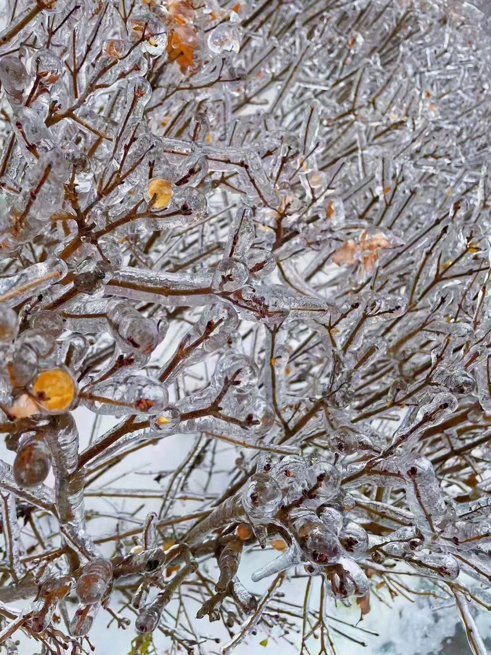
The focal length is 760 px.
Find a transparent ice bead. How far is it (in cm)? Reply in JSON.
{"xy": [133, 330], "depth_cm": 33.5}
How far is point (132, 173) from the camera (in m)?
0.387
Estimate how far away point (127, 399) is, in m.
0.334
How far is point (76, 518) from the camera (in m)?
0.422
